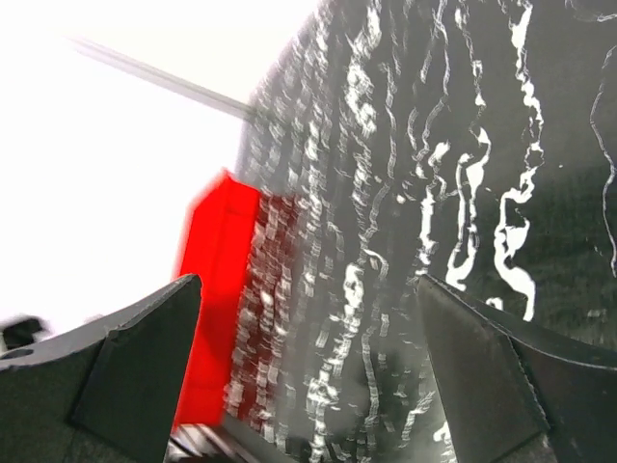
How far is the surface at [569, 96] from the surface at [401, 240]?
Looks like 6.2 in.
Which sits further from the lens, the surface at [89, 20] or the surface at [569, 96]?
It's the surface at [89, 20].
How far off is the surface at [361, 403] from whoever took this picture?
It's about 12.7 in away.
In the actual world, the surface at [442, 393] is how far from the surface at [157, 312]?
It comes to 3.7 in.
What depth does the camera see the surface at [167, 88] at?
Its depth is about 35.7 in.
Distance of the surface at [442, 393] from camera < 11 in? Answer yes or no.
yes
